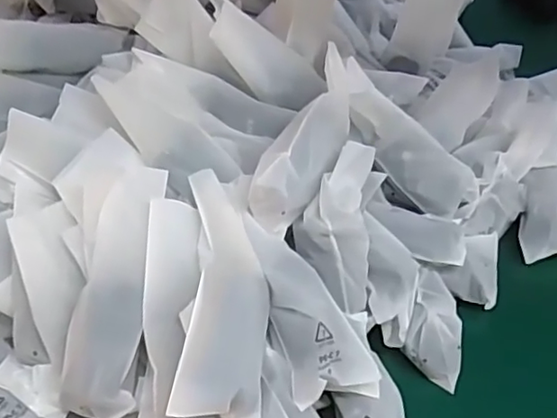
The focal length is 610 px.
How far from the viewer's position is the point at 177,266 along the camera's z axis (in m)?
0.375

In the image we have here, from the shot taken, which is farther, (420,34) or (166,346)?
(420,34)

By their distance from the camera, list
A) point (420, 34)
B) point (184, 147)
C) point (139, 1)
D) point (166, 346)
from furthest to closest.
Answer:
point (420, 34)
point (139, 1)
point (184, 147)
point (166, 346)

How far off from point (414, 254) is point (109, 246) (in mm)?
203

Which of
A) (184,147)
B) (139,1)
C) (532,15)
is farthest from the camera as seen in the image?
(532,15)

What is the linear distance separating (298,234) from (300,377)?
0.295 feet

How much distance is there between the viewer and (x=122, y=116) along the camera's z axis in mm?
419

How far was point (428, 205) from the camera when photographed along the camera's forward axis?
1.490 feet

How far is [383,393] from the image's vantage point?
1.242ft

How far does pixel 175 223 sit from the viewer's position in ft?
1.248

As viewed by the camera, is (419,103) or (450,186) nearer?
(450,186)

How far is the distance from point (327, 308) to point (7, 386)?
19.6cm

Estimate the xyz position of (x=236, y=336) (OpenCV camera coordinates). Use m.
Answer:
(-0.024, 0.071, 0.344)

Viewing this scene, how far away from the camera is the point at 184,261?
37.7cm

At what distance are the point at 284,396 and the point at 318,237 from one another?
9.8cm

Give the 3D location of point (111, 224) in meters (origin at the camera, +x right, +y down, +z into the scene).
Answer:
(-0.100, 0.009, 0.373)

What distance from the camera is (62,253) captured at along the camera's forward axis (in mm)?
391

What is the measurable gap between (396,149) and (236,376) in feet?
0.670

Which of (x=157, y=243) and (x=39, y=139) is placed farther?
(x=39, y=139)

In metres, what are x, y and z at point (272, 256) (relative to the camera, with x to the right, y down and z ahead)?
(-0.004, 0.029, 0.377)

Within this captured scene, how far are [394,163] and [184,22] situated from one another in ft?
0.598

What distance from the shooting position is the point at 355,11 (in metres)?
0.566

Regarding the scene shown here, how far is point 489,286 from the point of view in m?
0.440
